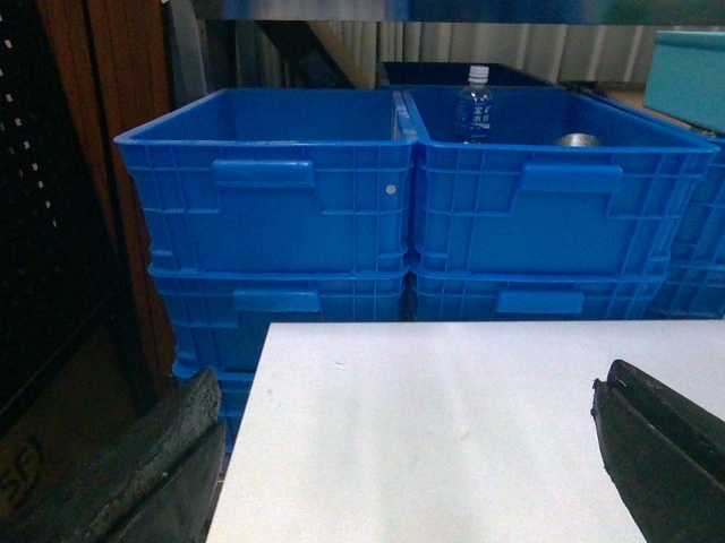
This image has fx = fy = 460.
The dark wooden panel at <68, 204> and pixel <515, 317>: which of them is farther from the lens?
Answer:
dark wooden panel at <68, 204>
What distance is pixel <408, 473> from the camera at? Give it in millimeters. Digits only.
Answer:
373
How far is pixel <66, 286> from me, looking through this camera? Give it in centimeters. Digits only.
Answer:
85.0
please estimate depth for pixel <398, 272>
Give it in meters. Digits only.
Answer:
0.545
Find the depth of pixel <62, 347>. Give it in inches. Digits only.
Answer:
32.9
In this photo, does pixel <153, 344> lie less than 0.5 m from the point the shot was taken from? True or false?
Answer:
False.
